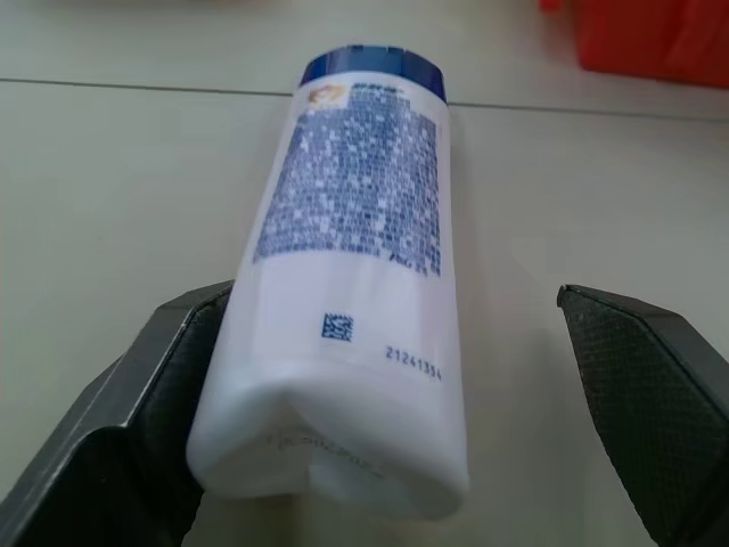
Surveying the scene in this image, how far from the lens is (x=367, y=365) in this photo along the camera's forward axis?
67mm

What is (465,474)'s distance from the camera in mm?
68

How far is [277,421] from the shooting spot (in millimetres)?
63

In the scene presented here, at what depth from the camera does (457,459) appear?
0.067 meters

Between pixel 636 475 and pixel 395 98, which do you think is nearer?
pixel 636 475

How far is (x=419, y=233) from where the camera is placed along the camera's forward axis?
8.8 centimetres

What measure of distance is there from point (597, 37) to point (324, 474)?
203mm

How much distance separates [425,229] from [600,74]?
16.3 cm

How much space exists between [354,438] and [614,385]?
0.046 meters

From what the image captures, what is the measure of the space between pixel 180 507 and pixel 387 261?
0.050 metres

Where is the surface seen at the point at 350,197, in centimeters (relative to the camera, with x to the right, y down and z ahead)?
(-0.2, -1.5, 8.9)

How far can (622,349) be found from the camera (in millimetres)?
74

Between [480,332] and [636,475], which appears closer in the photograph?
[636,475]

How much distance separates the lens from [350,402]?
65 millimetres

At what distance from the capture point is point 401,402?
66 mm

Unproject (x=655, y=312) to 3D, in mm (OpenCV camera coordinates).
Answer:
(47, 6, 71)

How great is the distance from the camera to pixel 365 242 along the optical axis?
0.268ft

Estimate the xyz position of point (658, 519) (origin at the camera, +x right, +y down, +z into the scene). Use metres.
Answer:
(0.043, 0.036, 0.064)

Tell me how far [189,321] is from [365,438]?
32 millimetres

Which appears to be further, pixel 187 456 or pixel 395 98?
pixel 395 98
